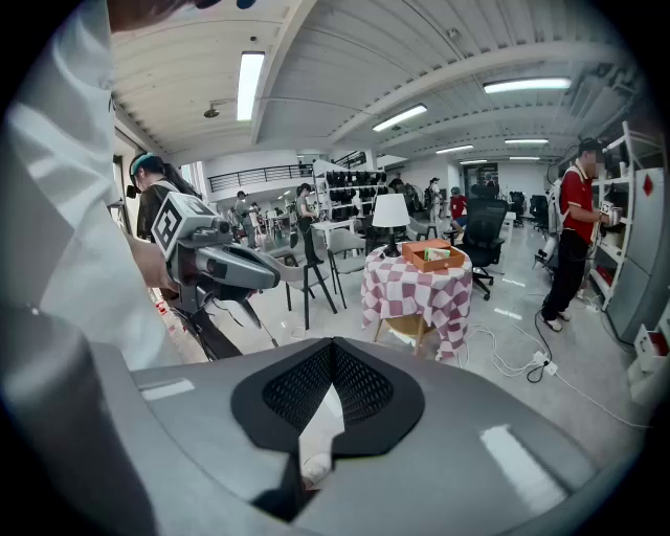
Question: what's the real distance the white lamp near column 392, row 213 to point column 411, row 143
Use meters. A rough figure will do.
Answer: The distance of the white lamp near column 392, row 213 from point column 411, row 143 is about 5.39 meters.

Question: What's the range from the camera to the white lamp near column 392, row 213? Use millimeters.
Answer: From the lens, the white lamp near column 392, row 213 is about 806 millimeters away.

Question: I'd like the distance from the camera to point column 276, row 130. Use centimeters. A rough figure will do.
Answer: Relative to the camera, point column 276, row 130 sits at a depth of 262 centimeters.

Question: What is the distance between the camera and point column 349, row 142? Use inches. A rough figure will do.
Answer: Point column 349, row 142 appears at a camera distance of 152 inches.

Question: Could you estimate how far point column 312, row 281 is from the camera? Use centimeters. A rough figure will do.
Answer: Looking through the camera, point column 312, row 281 is about 139 centimeters away.

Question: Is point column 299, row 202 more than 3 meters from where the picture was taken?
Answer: No.

